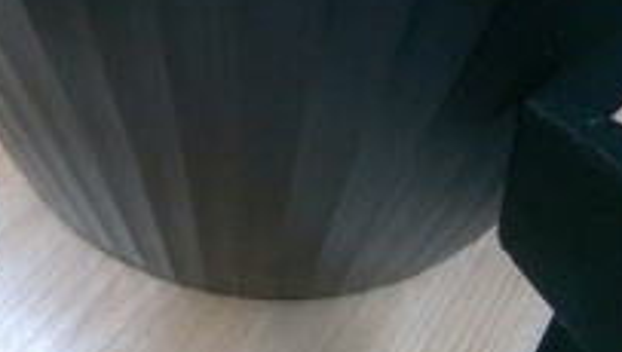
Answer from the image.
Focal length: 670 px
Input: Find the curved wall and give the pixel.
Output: column 258, row 44
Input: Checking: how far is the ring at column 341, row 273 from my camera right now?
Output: not in this picture
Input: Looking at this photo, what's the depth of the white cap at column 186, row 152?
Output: not in the image
